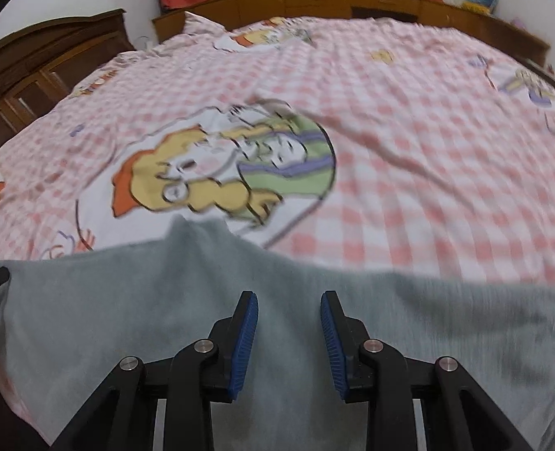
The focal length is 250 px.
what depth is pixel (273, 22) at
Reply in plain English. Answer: Its depth is about 873 millimeters.
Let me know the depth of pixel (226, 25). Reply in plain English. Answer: Roughly 1610 millimeters.
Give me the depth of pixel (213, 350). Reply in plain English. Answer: Roughly 76 millimeters.
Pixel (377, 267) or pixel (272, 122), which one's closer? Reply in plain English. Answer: Closer: pixel (377, 267)
